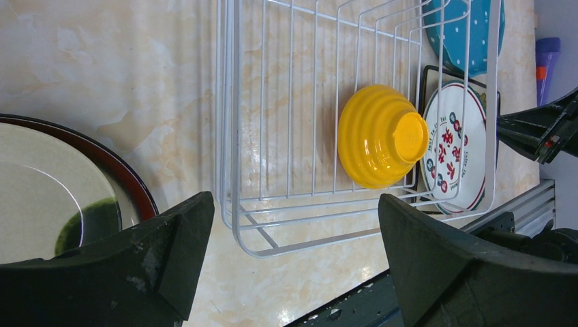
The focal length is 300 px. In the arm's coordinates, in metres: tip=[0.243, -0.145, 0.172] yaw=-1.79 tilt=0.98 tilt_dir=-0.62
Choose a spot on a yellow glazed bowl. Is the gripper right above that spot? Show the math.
Yellow glazed bowl: at (382, 133)
Where the gripper would land: (212, 183)
Error right in the image ~ 0.162 m
Error up in the image ~ 0.051 m
Image right, in the arm's axes = (cos(yaw), sin(yaw)) = (cos(-1.79), sin(-1.79)) = (-0.217, -0.976)
Image up, in the arm's axes = (-sin(yaw), cos(yaw)) = (0.976, -0.217)
Move = error right * image right + error up * image up = 0.162 * (-0.217, -0.976) + 0.051 * (0.976, -0.217) = (0.015, -0.169) m
New position = tip + move = (0.243, -0.145) + (0.015, -0.169) = (0.258, -0.314) m
Length of the move = sqrt(0.015**2 + (-0.169)**2) = 0.170 m
Lined up (within 0.02 m)? 0.170 >= 0.02, so no
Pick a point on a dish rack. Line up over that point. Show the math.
Dish rack: at (306, 50)
Where the gripper would land: (212, 183)
Error right in the image ~ 0.104 m
Error up in the image ~ 0.147 m
Image right, in the arm's axes = (cos(yaw), sin(yaw)) = (cos(-1.79), sin(-1.79)) = (-0.217, -0.976)
Image up, in the arm's axes = (-sin(yaw), cos(yaw)) = (0.976, -0.217)
Move = error right * image right + error up * image up = 0.104 * (-0.217, -0.976) + 0.147 * (0.976, -0.217) = (0.121, -0.133) m
New position = tip + move = (0.243, -0.145) + (0.121, -0.133) = (0.364, -0.278) m
Length of the move = sqrt(0.121**2 + (-0.133)**2) = 0.180 m
Lined up before the move (within 0.02 m)? 0.180 >= 0.02, so no
